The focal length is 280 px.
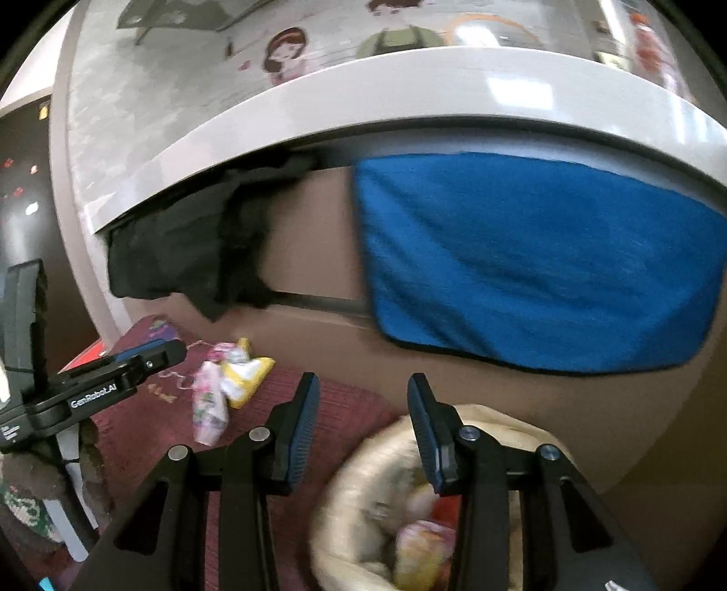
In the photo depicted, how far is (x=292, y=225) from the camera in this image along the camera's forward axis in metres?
0.260

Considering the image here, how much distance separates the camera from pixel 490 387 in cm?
25.4

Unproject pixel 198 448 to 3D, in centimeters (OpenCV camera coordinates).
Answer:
(-19.7, 16.9, 26.6)

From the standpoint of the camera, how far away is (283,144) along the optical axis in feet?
0.662

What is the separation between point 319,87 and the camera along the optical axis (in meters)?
0.158

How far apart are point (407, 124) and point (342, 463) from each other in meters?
0.314

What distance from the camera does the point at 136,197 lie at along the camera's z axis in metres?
0.332

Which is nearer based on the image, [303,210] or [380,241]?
[380,241]

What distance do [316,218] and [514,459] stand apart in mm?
236

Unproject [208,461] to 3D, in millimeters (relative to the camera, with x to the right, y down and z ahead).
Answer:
(-48, 48, 69)

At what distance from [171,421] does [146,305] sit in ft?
1.466

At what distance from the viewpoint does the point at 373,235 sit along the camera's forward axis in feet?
0.706

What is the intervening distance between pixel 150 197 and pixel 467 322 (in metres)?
0.462

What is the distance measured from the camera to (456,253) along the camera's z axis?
195mm

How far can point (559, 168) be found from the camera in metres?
0.135

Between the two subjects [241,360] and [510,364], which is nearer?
[510,364]

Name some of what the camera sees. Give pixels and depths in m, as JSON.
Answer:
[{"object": "yellow-and-white wrapper", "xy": [243, 370], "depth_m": 0.330}, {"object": "cream fabric basket", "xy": [350, 482], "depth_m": 0.227}, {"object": "brown cardboard box", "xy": [314, 236], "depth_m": 0.256}, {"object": "pink wrapper", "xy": [208, 407], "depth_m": 0.266}, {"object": "maroon mat", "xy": [346, 409], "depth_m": 0.310}]

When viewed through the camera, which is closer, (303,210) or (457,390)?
(303,210)
